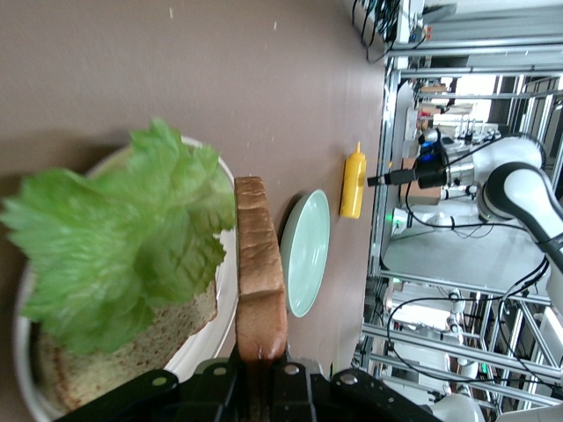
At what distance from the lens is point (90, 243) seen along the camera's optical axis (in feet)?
0.484

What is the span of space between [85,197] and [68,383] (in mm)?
97

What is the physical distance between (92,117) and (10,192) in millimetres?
59

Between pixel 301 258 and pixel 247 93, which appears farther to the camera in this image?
pixel 301 258

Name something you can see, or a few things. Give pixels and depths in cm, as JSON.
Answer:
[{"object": "ruffled green lettuce leaf", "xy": [123, 255], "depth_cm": 16.9}]

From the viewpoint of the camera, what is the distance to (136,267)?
0.594 feet

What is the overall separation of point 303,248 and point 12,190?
43.7cm

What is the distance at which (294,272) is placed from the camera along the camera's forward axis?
0.530 meters

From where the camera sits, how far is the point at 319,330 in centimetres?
77.8

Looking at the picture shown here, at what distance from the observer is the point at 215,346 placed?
30.2 cm

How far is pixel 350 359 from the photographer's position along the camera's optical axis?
1340mm

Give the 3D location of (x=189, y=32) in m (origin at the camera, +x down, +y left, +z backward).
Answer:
(-0.138, 0.071, -0.255)

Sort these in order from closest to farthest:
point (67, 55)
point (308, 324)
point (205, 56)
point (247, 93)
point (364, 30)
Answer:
point (67, 55) → point (205, 56) → point (247, 93) → point (308, 324) → point (364, 30)

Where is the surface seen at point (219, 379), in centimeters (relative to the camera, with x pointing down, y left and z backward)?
(5.4, 2.1, -11.2)

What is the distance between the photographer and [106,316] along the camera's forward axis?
171 millimetres

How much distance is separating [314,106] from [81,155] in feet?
1.383

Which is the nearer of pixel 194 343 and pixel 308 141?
pixel 194 343

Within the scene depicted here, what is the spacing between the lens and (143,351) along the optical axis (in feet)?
0.722
